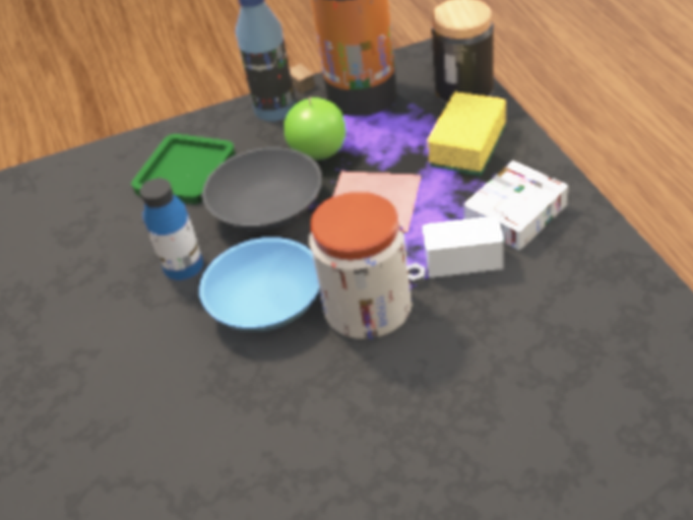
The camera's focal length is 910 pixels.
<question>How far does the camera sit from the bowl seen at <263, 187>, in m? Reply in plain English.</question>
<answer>1.04 m, roughly.</answer>
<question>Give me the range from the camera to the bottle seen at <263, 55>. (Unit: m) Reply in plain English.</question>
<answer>The depth is 1.07 m.</answer>
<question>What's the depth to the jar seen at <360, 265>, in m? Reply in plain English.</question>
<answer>I'd estimate 0.79 m.</answer>
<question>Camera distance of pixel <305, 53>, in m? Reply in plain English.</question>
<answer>It's roughly 2.41 m from the lens.</answer>
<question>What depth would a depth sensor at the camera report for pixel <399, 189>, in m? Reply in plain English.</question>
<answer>Looks like 1.01 m.</answer>
